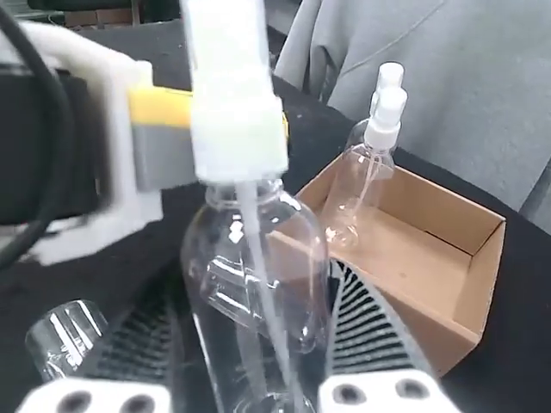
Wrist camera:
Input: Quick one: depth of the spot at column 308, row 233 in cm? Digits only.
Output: 10.3
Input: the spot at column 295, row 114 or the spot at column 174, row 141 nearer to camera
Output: spot at column 174, row 141
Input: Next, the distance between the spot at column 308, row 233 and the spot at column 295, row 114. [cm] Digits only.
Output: 39.4
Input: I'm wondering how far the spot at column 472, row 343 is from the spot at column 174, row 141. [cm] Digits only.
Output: 23.0
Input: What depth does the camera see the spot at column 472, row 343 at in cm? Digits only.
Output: 24.0
